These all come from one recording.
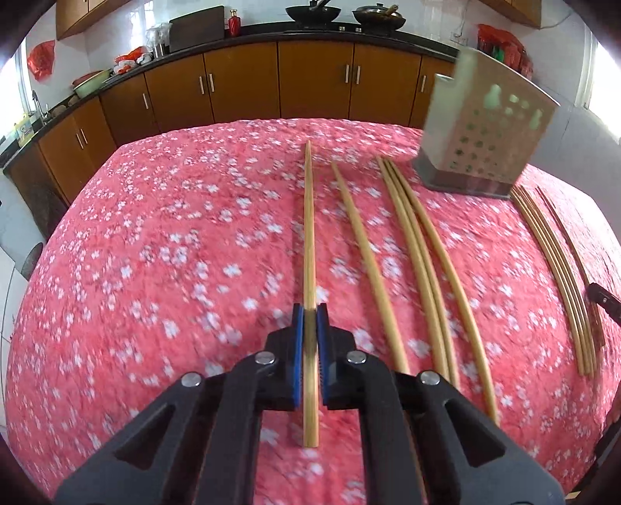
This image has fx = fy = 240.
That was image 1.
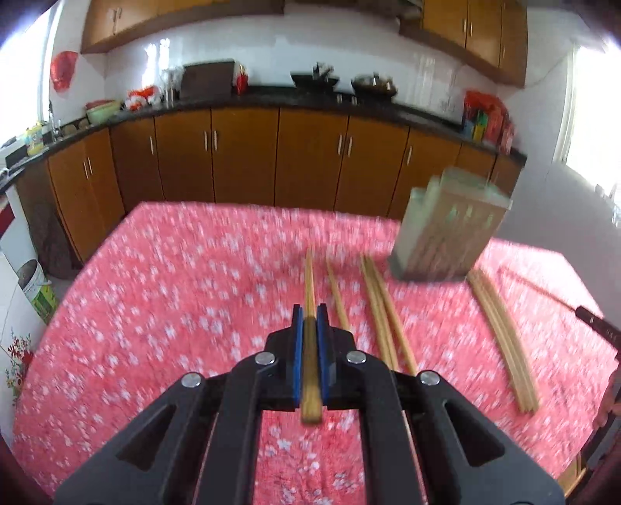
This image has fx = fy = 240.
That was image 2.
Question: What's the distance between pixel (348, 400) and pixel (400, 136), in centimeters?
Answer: 147.5 cm

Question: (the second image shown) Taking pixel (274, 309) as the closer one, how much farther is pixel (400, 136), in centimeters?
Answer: 97.6 cm

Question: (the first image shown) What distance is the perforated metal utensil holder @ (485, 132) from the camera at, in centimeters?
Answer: 14.9 cm

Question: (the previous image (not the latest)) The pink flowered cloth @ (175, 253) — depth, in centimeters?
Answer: 15.6 cm

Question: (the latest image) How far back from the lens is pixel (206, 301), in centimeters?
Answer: 24.0 cm

